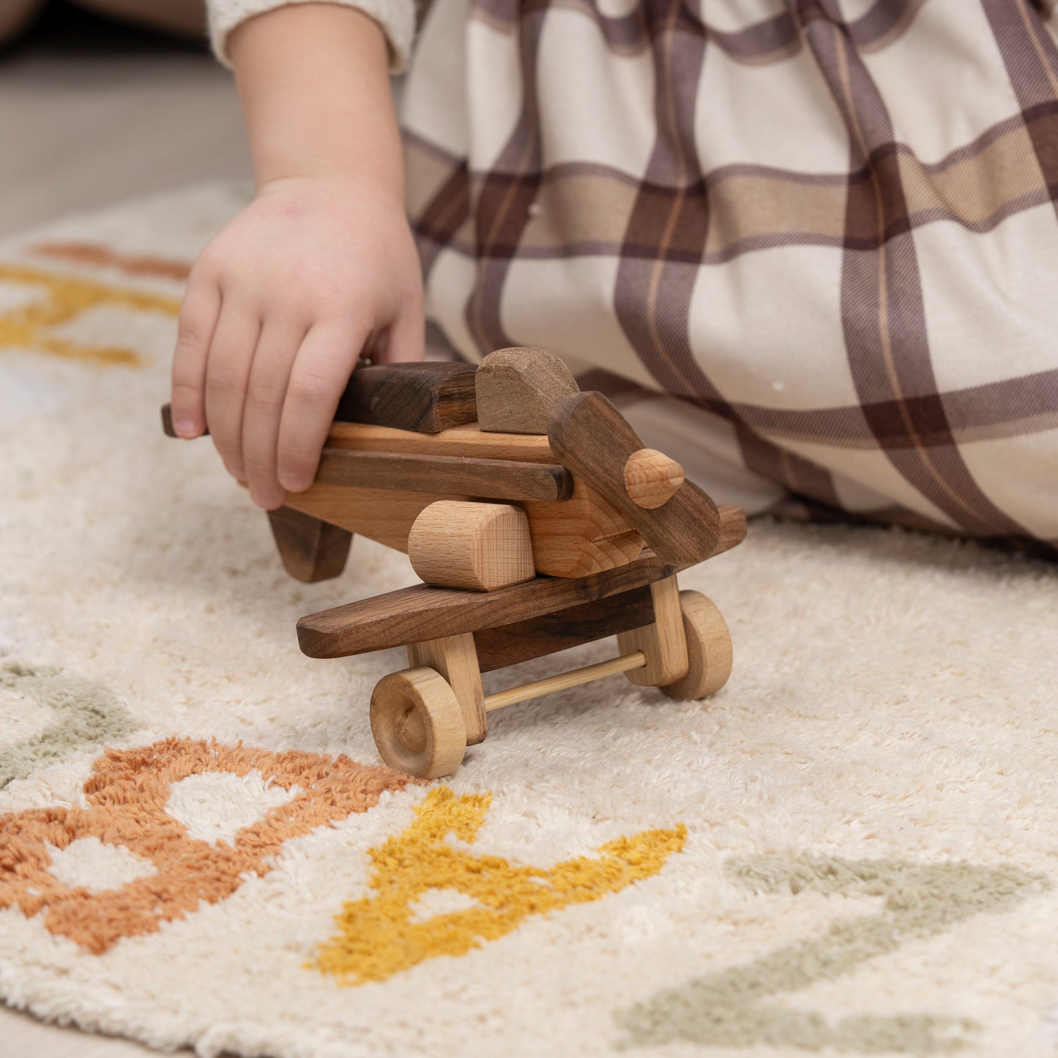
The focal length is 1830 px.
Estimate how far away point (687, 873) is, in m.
0.45
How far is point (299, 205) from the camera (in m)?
0.61
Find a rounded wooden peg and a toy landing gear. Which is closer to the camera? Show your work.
Rounded wooden peg: pixel (471, 545), depth ≈ 48.6 cm
Toy landing gear: pixel (644, 659), depth ≈ 53.5 cm
Depths: 48.6 < 53.5
Closer: rounded wooden peg
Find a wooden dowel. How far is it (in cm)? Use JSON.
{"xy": [565, 680], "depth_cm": 52.3}
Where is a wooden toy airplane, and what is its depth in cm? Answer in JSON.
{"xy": [501, 543], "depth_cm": 49.4}
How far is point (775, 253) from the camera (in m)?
0.64
